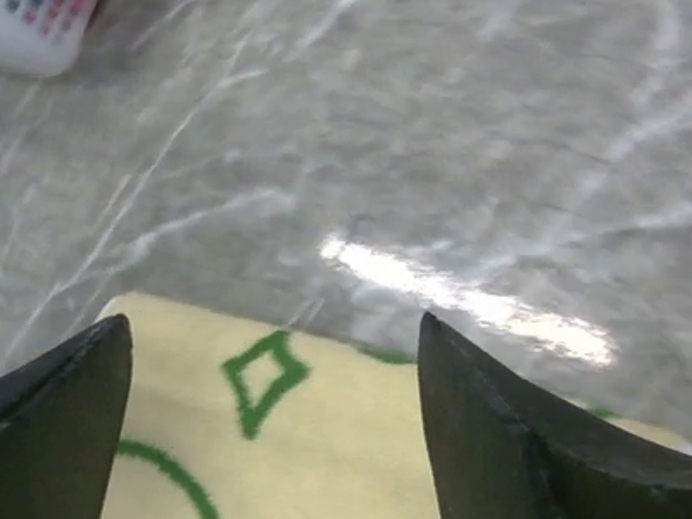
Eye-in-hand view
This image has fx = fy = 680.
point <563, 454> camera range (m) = 0.078
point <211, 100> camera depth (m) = 0.351
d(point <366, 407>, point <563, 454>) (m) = 0.181
